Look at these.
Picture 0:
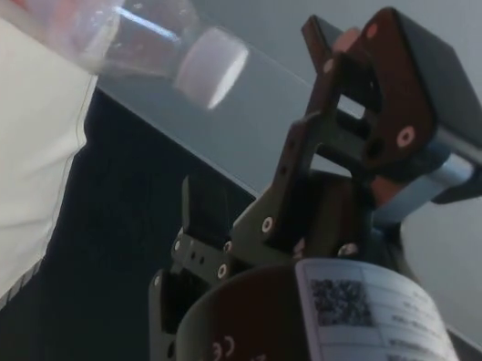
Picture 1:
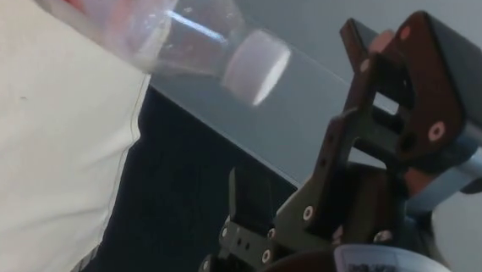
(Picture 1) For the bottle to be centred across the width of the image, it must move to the right.
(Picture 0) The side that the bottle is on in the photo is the left.
